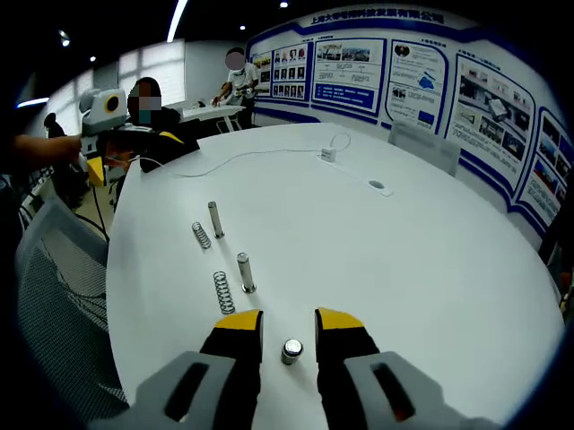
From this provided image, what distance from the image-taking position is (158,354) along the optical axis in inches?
4.93

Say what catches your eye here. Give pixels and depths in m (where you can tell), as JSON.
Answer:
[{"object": "mesh chair", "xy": [54, 296]}, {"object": "sprung pin", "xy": [291, 351], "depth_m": 0.108}]

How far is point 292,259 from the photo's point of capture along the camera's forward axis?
0.25m

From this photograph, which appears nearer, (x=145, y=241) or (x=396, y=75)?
(x=145, y=241)

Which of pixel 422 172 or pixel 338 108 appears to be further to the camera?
pixel 338 108

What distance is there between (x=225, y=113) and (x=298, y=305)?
2237 mm

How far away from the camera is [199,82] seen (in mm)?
3087

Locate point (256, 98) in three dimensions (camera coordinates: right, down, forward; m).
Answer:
(-0.758, -2.800, 3.599)

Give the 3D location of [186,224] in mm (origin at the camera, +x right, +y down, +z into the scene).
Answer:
(-175, 4, 287)

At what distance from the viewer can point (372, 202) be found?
372 millimetres

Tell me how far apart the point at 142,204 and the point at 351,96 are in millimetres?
2506

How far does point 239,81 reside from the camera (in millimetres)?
2020

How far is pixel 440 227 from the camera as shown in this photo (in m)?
0.32

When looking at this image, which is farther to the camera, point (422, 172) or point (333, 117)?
point (333, 117)

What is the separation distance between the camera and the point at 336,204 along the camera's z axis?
0.35 m

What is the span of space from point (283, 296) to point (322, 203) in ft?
0.66

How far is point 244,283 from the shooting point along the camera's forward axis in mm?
198

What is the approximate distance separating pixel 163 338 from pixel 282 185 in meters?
0.35
